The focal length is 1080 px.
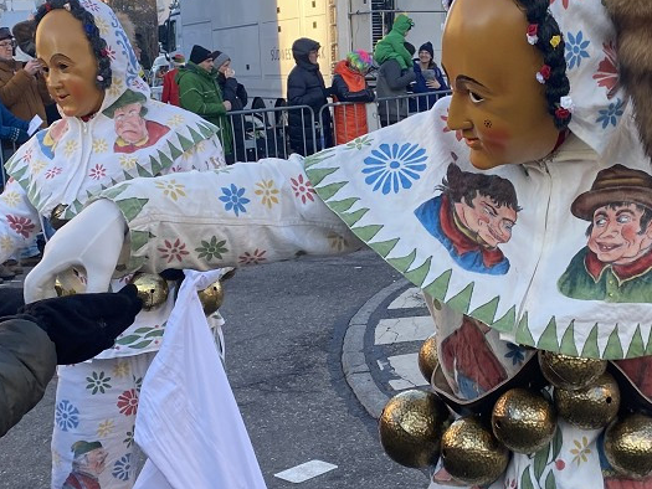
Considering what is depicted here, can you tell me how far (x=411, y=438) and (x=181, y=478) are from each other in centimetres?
130

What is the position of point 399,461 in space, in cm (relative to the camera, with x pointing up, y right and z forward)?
(-44, 15, 219)

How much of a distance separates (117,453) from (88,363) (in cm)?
33

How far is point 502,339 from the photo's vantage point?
1.98m

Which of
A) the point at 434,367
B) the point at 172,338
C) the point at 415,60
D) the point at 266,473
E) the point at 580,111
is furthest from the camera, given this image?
the point at 415,60

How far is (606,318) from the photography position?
6.11 feet

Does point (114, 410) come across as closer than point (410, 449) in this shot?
No

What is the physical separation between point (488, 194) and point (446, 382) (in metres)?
0.40

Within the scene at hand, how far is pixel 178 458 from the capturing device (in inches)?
127

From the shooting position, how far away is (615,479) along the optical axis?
1935 millimetres

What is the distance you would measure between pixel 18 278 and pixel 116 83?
6.27 metres

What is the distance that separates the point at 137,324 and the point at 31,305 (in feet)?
4.71

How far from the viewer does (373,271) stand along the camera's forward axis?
888 cm

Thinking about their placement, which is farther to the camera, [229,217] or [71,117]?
[71,117]

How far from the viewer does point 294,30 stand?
16761mm

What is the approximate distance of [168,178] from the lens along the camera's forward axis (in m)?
2.08

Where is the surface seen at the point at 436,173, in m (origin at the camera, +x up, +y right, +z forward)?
(0.14, 0.21, 2.06)

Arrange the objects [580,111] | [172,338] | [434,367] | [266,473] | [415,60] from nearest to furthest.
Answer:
[580,111] < [434,367] < [172,338] < [266,473] < [415,60]

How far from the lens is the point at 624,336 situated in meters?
1.85

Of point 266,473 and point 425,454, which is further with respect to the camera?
point 266,473

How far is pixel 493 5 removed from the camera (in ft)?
6.10

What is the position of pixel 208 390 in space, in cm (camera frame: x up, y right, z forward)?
(-44, -35, 324)

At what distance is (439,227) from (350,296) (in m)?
5.98
